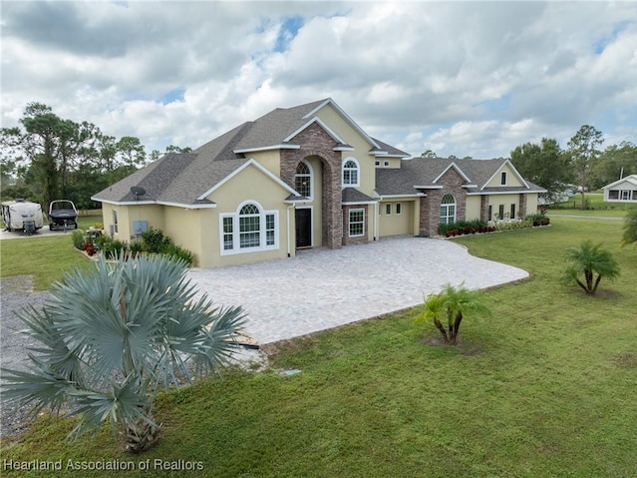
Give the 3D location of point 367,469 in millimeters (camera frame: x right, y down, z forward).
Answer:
(662, 3118, 5773)

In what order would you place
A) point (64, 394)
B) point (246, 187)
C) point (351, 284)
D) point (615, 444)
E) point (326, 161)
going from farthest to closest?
point (326, 161) > point (246, 187) > point (351, 284) > point (615, 444) > point (64, 394)

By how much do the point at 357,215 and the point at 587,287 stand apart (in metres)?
12.8

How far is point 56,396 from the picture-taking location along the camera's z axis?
17.0ft

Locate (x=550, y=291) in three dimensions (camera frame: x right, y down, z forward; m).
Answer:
(8.10, 1.84, 14.86)

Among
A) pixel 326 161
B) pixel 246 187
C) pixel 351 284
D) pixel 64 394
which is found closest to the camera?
pixel 64 394

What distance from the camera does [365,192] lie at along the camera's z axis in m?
25.9

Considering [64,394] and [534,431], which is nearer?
[64,394]

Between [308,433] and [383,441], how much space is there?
1135mm

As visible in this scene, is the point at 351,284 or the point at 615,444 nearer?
the point at 615,444

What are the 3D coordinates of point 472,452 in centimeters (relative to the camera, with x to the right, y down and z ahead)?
(220, 305, 610)

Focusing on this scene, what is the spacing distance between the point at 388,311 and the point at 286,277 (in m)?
5.33

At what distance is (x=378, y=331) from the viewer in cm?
1087

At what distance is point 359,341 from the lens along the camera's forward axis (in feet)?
33.5

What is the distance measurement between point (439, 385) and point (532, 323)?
196 inches

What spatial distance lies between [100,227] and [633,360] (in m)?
28.4

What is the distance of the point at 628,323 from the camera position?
11.6 metres

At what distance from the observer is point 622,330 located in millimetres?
11045

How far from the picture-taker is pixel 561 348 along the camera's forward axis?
9837mm

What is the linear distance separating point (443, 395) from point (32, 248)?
25.6 meters

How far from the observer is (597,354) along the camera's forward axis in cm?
949

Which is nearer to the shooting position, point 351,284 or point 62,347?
point 62,347

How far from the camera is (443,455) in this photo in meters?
6.04
